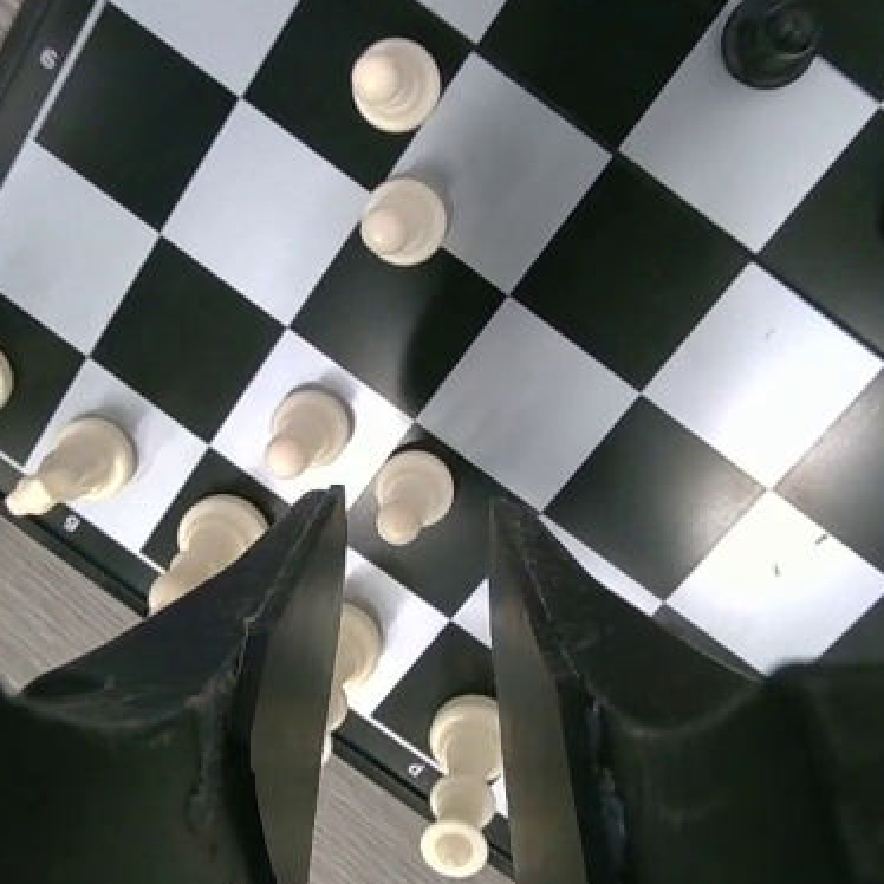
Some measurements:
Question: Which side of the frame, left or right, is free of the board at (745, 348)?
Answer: Left.

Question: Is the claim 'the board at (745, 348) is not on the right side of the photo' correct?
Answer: No.

